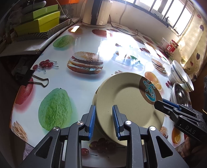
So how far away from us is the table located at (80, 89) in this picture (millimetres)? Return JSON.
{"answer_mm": 163}
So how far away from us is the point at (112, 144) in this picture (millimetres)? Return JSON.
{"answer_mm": 118}
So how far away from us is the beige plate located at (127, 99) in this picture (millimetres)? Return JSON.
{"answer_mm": 144}
